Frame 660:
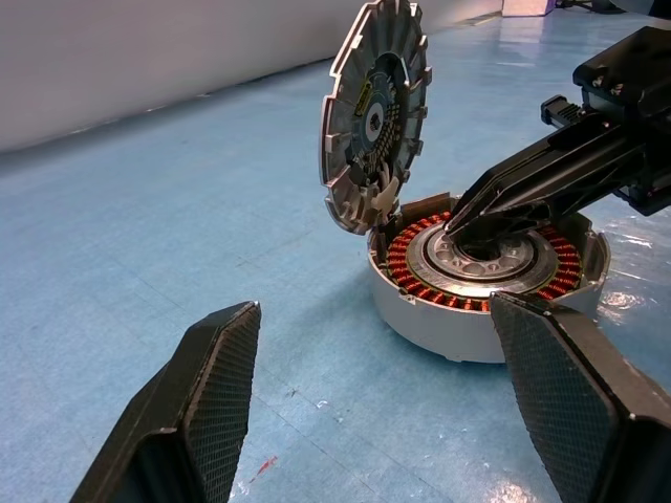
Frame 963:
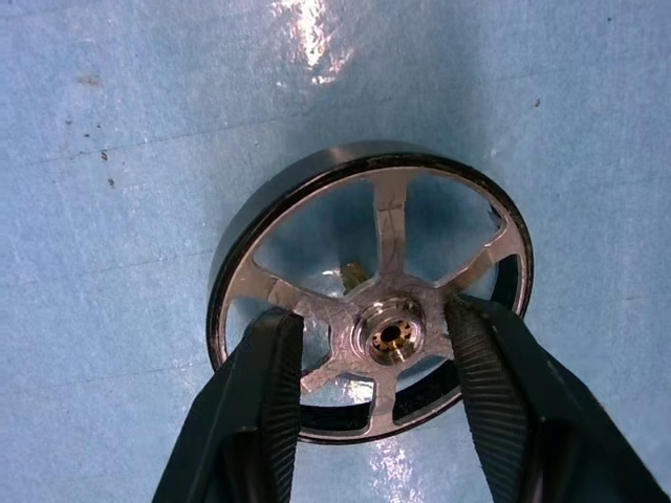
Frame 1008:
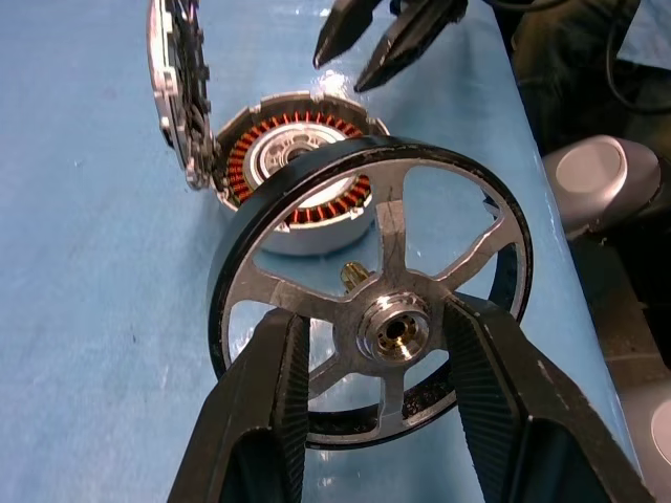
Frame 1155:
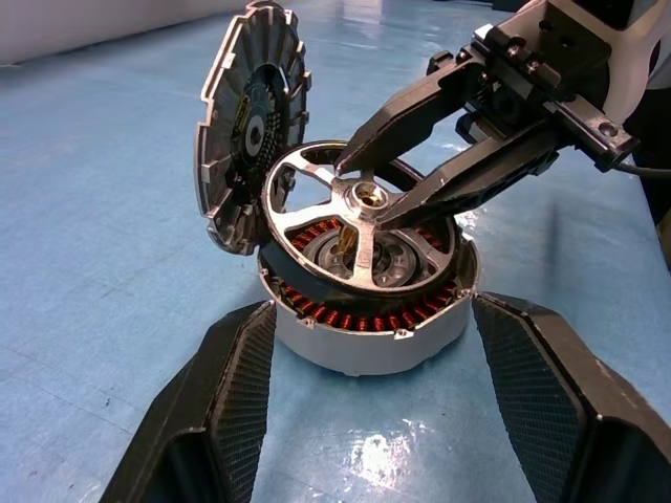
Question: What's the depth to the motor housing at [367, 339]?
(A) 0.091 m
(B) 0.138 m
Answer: B

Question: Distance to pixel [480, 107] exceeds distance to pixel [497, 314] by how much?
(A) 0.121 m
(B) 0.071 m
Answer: B

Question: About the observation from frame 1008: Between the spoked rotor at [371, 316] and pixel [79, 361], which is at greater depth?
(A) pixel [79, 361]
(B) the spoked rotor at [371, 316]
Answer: A

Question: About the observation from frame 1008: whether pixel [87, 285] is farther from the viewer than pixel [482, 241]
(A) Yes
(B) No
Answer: A

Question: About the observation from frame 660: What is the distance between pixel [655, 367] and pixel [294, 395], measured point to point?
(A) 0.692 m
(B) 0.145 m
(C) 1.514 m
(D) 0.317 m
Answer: B

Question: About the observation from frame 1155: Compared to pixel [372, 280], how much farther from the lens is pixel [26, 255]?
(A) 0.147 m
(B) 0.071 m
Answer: B

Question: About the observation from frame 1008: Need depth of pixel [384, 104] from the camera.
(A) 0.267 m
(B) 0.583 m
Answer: A

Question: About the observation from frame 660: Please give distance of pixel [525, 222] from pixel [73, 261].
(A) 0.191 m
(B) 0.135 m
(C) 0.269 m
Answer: C

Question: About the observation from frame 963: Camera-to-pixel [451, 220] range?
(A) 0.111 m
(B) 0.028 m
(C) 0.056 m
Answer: A

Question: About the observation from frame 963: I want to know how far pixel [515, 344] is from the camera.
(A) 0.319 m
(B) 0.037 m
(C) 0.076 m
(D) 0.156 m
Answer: C

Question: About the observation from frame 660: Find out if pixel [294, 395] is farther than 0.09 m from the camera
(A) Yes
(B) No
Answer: A

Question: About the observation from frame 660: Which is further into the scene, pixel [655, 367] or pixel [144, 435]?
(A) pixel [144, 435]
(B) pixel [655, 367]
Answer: B

